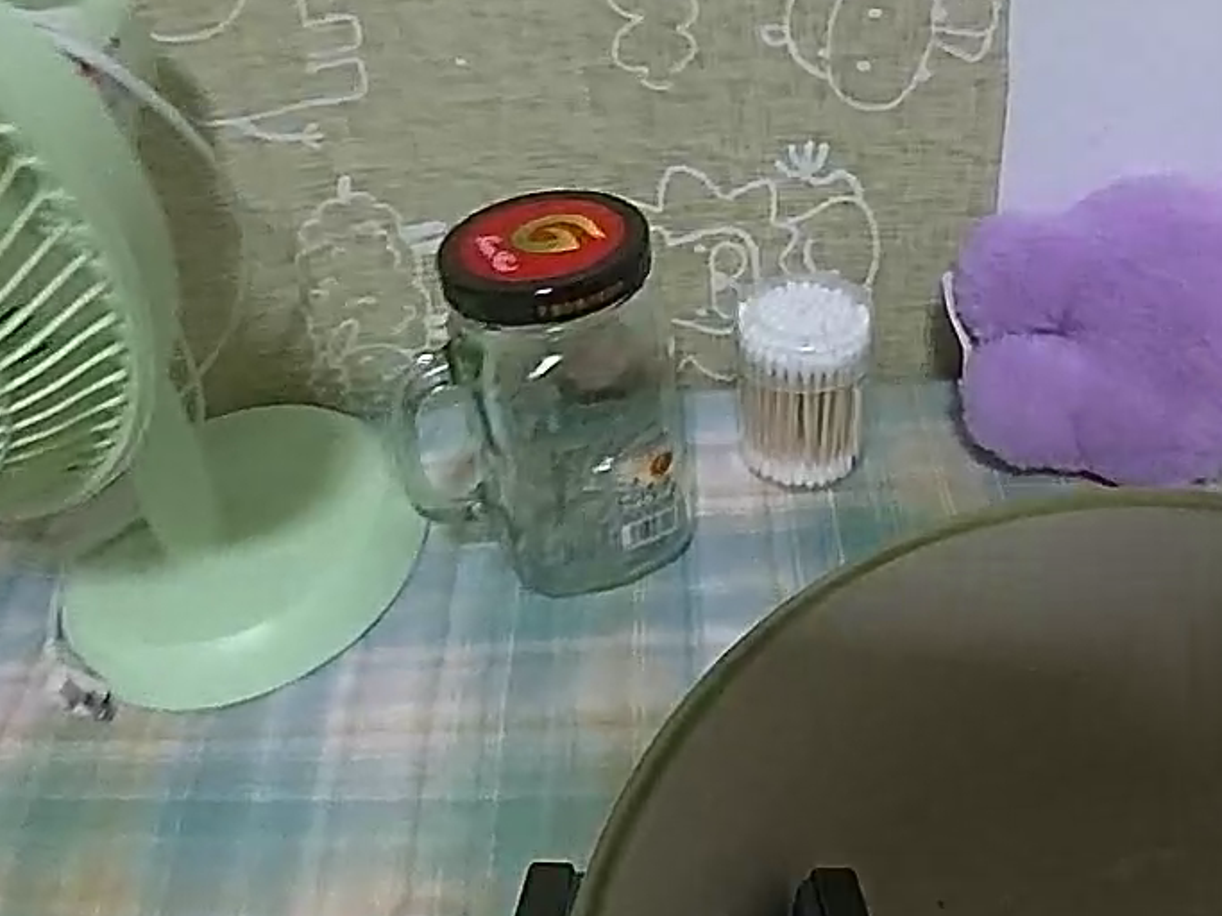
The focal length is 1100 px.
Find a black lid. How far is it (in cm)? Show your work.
Pixel: (546, 256)
Endpoints: (440, 285), (647, 230)
Span in pixels = √((647 − 440)² + (285 − 230)²) = 214 px
Real span ≈ 6.9 cm
Depth = focal length × real span / span in pixels = 1100 × 6.9 / 214 = 35.5 cm
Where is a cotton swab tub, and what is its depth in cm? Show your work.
Pixel: (804, 390)
Endpoints: (803, 279), (803, 489)
Span in pixels = 489 − 279 = 210 px
Real span ≈ 8.7 cm
Depth = focal length × real span / span in pixels = 1100 × 8.7 / 210 = 45.6 cm
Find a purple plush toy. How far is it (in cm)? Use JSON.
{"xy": [1181, 337], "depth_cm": 39.9}
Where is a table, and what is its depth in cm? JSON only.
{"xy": [246, 847], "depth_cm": 35.6}
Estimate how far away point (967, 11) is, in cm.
38.1
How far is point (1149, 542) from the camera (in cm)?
12.5
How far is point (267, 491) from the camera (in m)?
0.45
